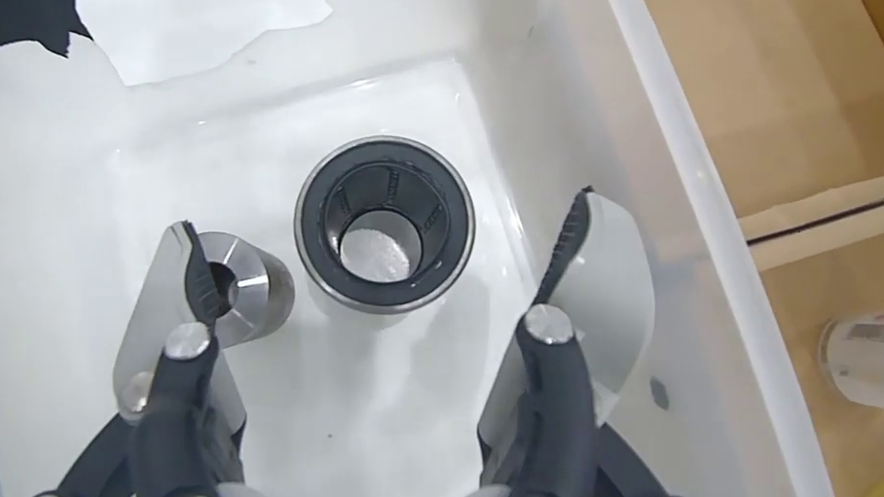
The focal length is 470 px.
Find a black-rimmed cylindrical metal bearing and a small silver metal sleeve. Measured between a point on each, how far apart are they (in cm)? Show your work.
Black-rimmed cylindrical metal bearing: at (449, 216), depth ≈ 13.2 cm
Small silver metal sleeve: at (257, 295), depth ≈ 14.6 cm
Offset across the image ≈ 6.3 cm
Depth offset = 14.6 - 13.2 = 1.4 cm
Total distance = sqrt(offset across the image^2 + depth offset^2) = sqrt(6.3^2 + 1.4^2) = 6.5 cm
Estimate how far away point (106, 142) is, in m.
0.206
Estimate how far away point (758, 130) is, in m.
0.209
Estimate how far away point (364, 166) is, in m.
0.138
